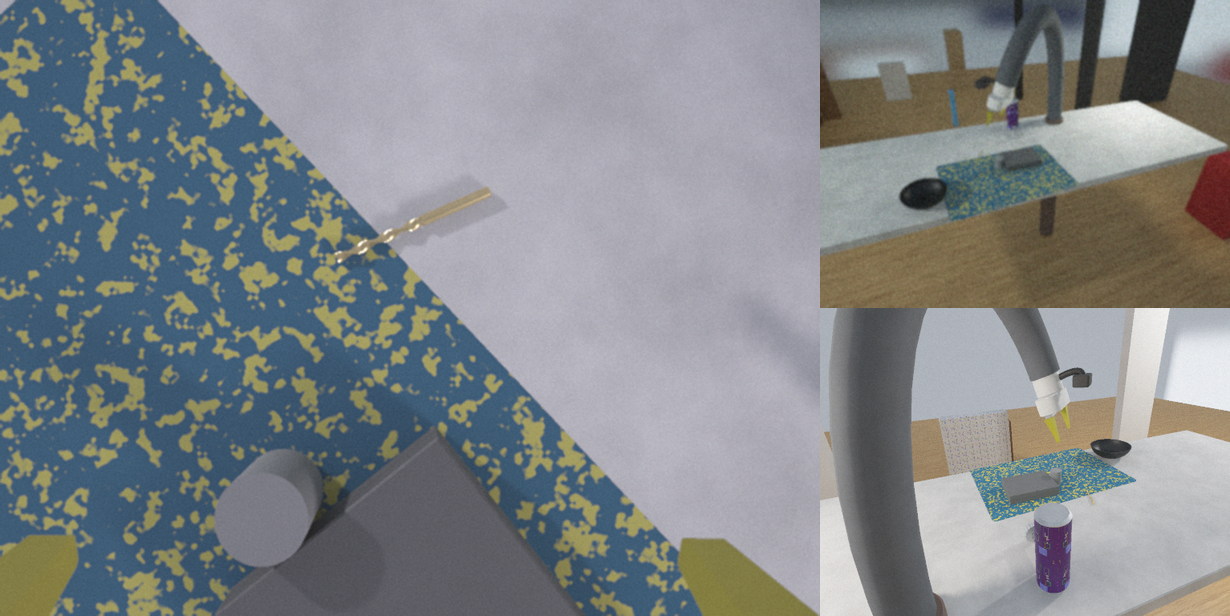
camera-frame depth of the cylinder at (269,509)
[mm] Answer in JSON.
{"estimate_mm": 225}
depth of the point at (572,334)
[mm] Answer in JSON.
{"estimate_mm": 264}
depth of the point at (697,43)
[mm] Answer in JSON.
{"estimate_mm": 265}
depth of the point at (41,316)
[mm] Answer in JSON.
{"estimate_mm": 264}
